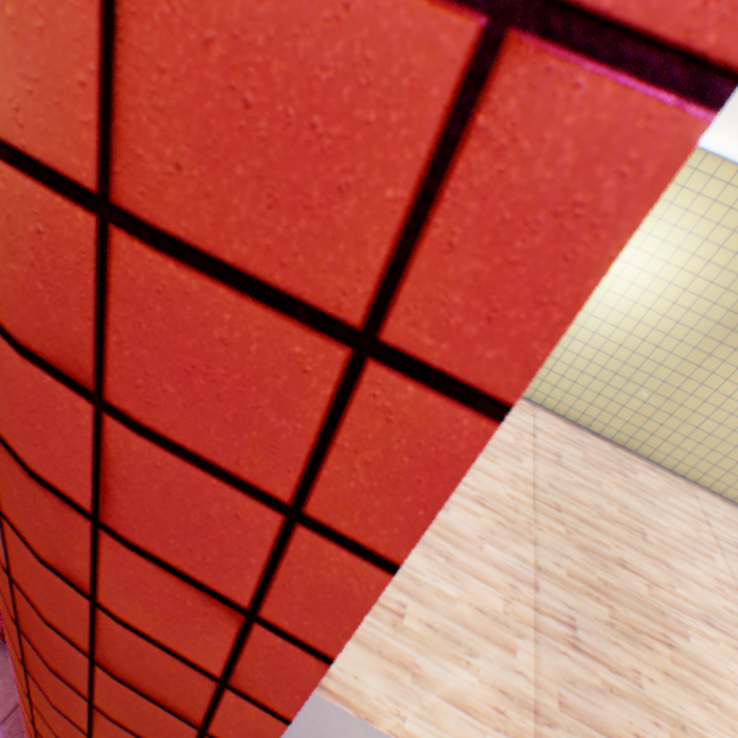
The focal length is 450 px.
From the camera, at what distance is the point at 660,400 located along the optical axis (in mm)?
7603

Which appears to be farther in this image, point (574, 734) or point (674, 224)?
point (674, 224)

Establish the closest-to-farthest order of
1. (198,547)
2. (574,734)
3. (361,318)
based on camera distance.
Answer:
(361,318), (198,547), (574,734)

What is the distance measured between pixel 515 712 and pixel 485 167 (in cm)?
466

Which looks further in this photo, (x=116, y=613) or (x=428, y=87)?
(x=116, y=613)

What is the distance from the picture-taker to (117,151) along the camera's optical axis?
0.31m

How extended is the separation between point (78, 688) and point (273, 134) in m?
1.07

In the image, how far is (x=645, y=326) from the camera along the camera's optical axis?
23.6ft

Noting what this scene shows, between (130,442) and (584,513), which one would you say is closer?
(130,442)

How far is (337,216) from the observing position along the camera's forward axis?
28 cm

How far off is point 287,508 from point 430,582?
14.7ft

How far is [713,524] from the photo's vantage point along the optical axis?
715 cm

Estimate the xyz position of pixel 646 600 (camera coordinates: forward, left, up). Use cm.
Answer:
(522, -330, -277)

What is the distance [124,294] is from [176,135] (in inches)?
5.5

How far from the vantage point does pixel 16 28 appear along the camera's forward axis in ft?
1.02

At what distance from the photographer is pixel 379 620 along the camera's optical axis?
3.85 metres

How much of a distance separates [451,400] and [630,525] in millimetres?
7375

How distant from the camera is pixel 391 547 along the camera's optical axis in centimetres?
39

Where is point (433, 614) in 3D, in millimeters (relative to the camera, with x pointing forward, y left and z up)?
(4084, -605, -2311)

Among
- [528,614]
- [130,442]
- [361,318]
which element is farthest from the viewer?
[528,614]

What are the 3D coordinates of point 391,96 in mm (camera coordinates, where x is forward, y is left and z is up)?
(246, -12, 146)

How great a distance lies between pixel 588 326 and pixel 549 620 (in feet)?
15.6

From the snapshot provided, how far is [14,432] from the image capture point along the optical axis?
55 cm
